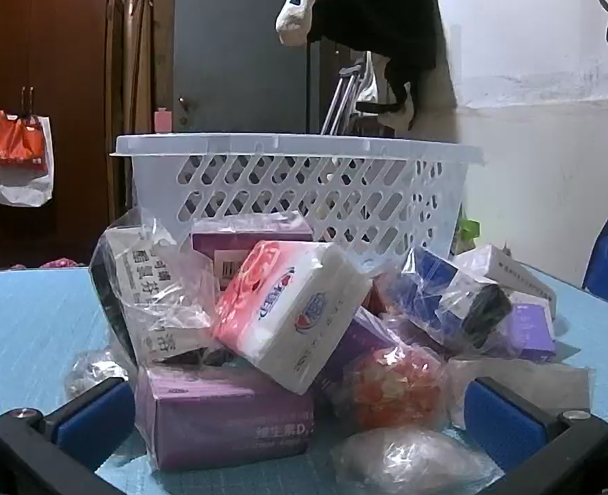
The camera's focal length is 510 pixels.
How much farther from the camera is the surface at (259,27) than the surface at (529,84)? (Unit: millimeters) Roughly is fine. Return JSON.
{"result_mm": 1624}
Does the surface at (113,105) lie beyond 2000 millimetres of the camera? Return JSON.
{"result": true}
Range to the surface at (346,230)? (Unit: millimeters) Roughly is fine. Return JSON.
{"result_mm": 375}
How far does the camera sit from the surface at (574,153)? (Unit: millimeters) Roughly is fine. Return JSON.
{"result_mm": 909}
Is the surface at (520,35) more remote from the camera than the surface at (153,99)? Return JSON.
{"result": false}
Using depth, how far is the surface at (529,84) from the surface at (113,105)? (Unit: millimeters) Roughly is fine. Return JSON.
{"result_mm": 2065}
